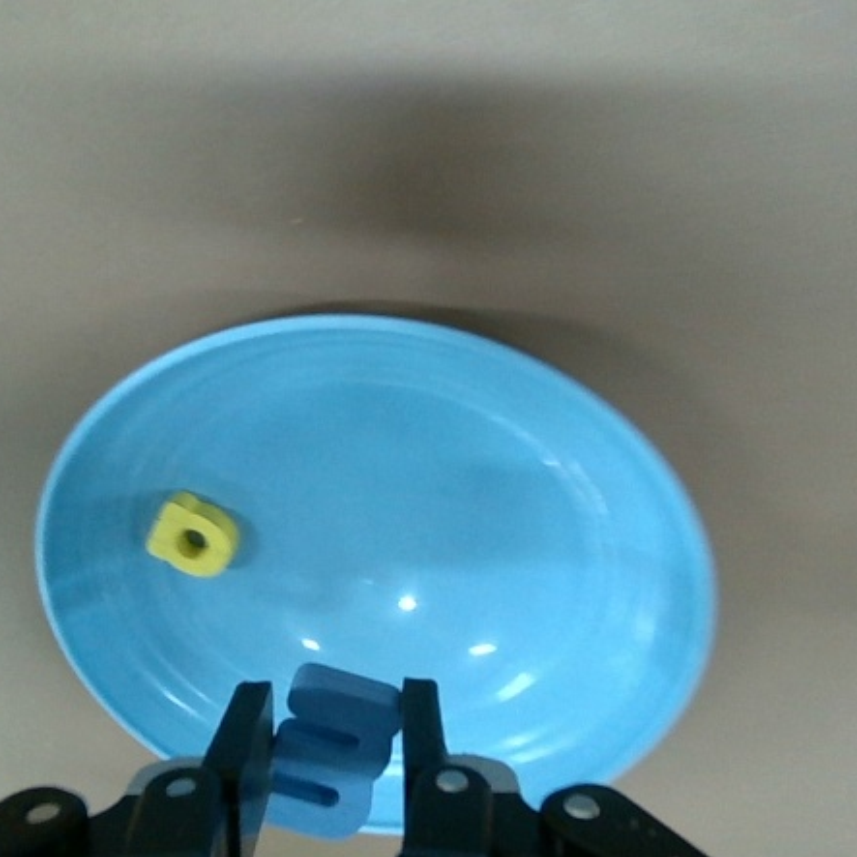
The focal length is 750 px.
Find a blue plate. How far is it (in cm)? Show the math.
Location: (455, 519)
Endpoints: (42, 506), (715, 594)
Span in the image = √((715 − 42)² + (594 − 506)²) = 679 px
Physical span ≈ 18.9 cm
Distance from the camera = focal length × physical span ÷ span in the image = 750 × 18.9 ÷ 679 = 20.9 cm
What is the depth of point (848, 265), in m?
0.182
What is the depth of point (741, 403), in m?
0.202
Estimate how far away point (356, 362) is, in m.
0.201
